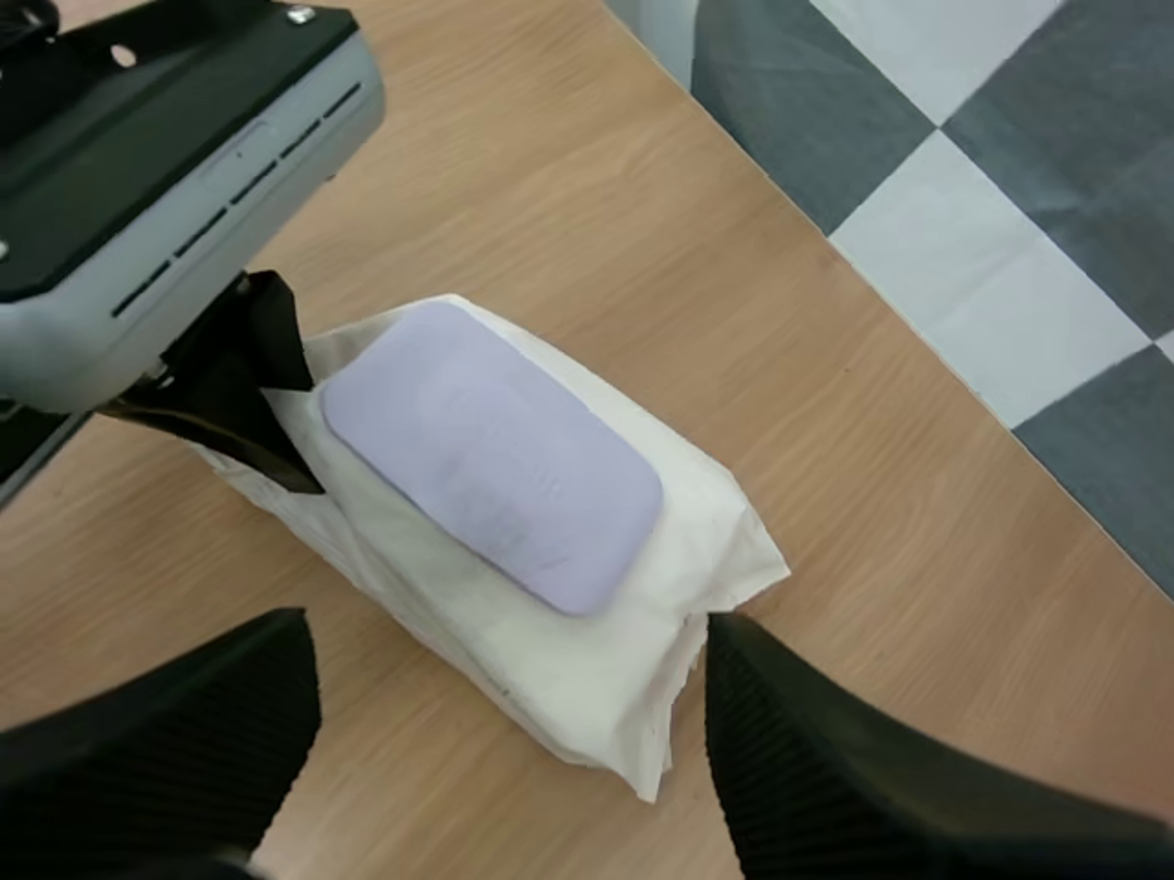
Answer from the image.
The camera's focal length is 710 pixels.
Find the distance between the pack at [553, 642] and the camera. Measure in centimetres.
23.1

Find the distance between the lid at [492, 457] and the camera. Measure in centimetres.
23.7

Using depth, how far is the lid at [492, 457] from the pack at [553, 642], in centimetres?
6.4

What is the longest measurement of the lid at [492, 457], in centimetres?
11.4

